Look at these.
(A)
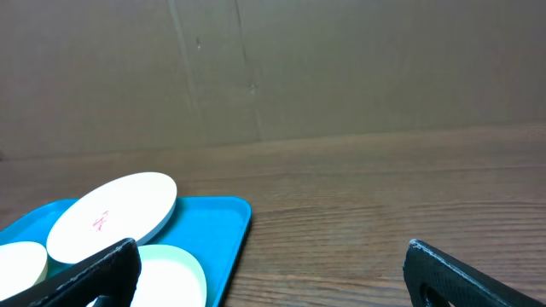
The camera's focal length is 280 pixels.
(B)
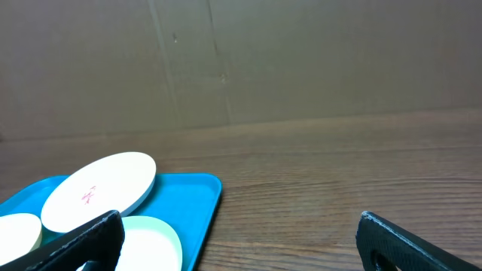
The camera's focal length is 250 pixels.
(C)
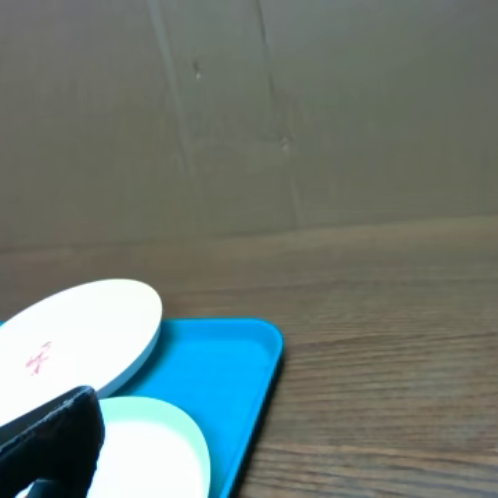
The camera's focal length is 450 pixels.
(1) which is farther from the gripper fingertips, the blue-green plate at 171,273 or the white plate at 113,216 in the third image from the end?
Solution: The white plate.
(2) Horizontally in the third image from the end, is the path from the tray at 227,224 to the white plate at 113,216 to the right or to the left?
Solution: Left.
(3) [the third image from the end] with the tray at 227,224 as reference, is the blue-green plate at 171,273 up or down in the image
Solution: Down.
